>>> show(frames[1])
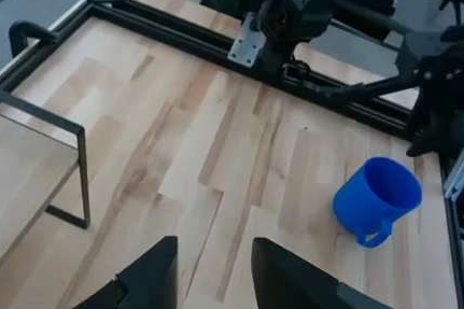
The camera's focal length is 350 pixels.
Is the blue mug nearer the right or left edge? right
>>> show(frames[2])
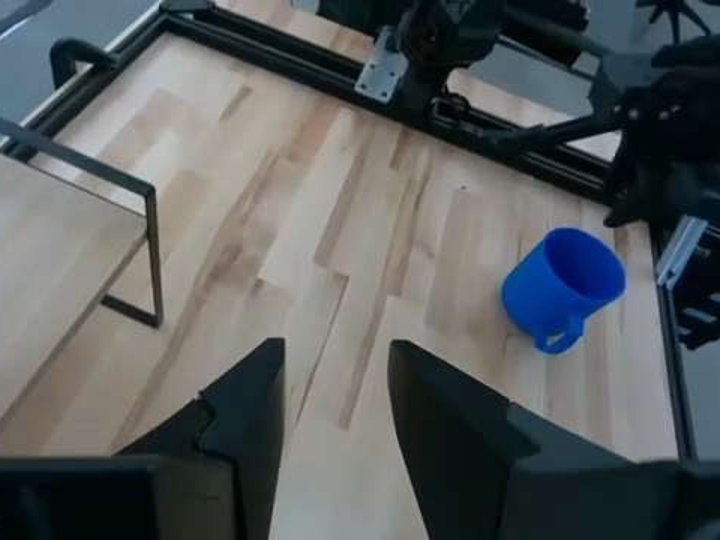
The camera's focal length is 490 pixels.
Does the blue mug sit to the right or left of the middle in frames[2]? right
